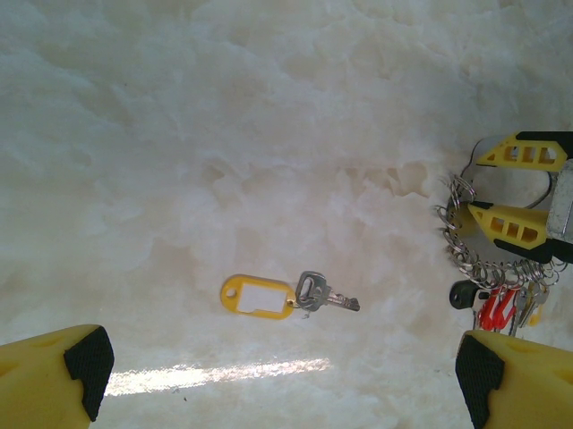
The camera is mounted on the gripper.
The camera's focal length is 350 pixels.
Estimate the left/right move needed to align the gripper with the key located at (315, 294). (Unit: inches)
right by 0.8 inches
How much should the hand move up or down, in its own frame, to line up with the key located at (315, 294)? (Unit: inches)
down by 3.0 inches
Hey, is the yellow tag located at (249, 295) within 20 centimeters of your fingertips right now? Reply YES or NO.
YES
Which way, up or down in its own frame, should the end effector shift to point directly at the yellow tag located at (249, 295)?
down
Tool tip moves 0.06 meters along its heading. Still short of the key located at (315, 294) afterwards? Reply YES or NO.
YES
